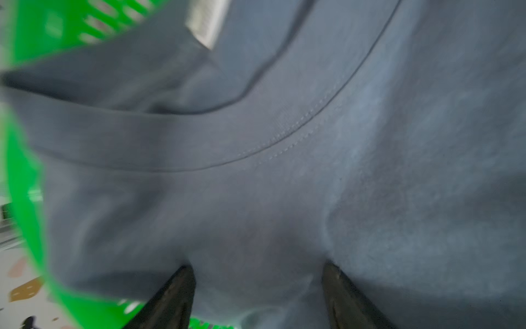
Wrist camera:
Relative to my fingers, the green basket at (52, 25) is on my left.
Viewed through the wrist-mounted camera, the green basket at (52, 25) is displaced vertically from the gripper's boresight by 102 millimetres up.
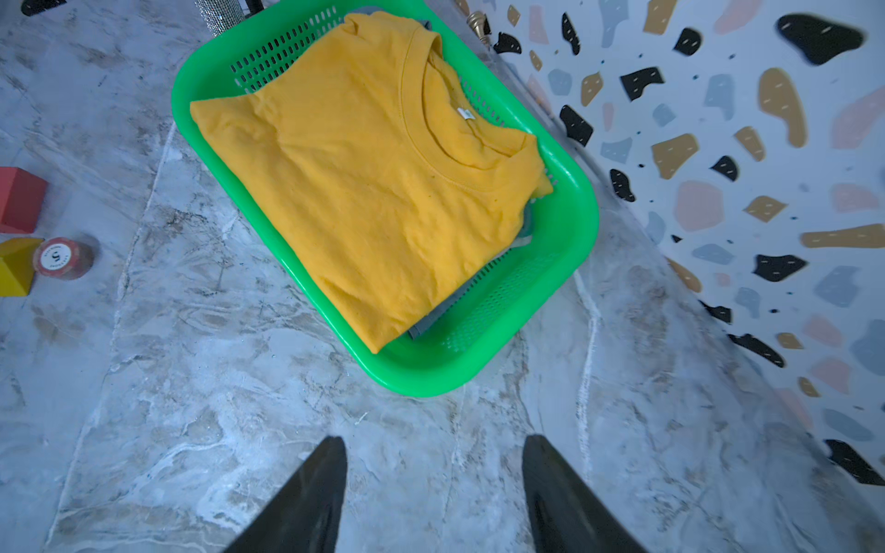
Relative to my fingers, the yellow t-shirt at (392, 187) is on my left.
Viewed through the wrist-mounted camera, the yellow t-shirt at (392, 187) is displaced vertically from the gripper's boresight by 27 millimetres up.
